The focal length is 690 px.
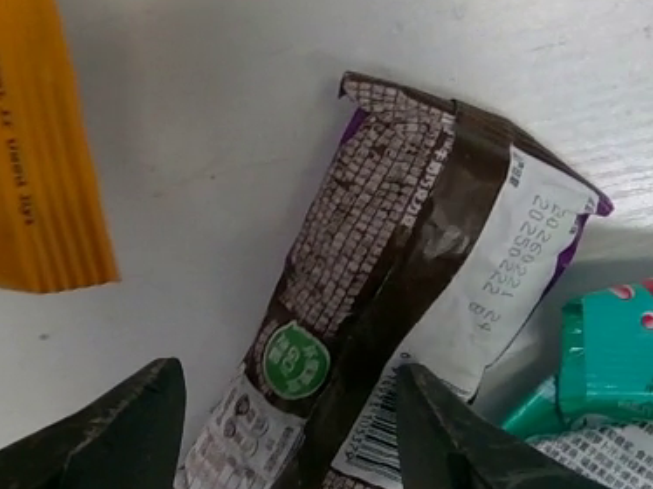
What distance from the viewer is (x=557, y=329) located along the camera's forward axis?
15.8cm

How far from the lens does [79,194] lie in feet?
0.391

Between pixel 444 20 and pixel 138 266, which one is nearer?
pixel 444 20

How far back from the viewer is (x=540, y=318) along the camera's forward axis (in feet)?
0.518

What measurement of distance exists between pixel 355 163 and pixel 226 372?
68 millimetres

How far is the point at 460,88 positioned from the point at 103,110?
77 mm

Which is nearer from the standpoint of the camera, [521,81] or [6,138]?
[6,138]

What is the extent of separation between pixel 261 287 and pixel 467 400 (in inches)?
2.14

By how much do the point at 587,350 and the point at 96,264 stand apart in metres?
0.095

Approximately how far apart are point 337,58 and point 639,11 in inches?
2.35

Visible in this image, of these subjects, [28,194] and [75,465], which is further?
[28,194]

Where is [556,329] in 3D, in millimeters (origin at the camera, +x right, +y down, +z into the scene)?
(53, 20, 158)

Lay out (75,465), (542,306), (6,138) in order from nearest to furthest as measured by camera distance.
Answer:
1. (75,465)
2. (6,138)
3. (542,306)

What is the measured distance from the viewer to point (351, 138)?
13.4 cm

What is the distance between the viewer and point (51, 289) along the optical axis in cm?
12.6

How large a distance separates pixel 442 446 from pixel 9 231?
0.276ft

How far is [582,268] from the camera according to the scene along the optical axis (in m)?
0.155

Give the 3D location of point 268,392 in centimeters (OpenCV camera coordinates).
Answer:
(-1.3, 3.2, 14.7)

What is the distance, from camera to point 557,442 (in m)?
0.147

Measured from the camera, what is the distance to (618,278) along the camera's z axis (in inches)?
6.13

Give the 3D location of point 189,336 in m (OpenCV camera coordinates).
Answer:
(-0.034, 0.023, 0.168)

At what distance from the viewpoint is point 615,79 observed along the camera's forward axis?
0.468 feet

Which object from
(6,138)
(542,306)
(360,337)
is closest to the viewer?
(6,138)
